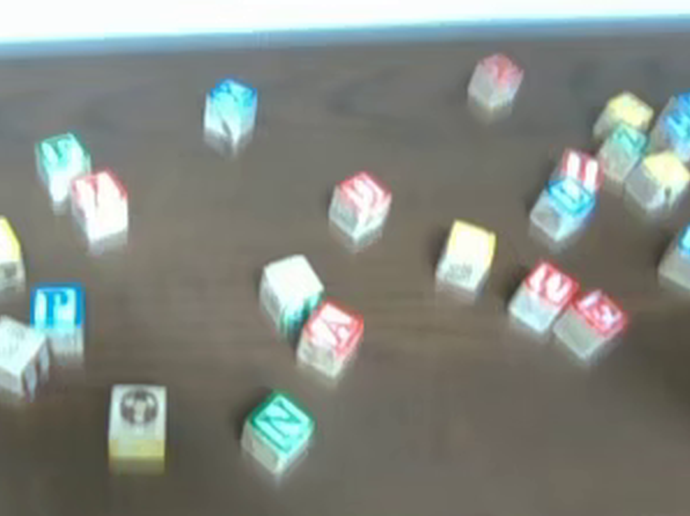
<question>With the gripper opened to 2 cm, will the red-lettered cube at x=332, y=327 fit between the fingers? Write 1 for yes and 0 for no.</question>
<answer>0</answer>
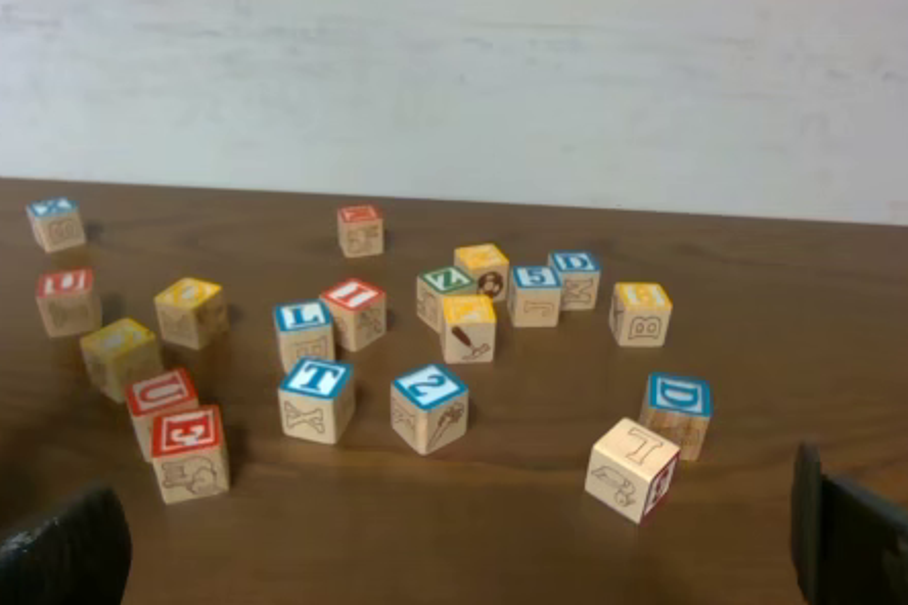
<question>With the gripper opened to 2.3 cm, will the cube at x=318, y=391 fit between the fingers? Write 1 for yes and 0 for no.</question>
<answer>0</answer>
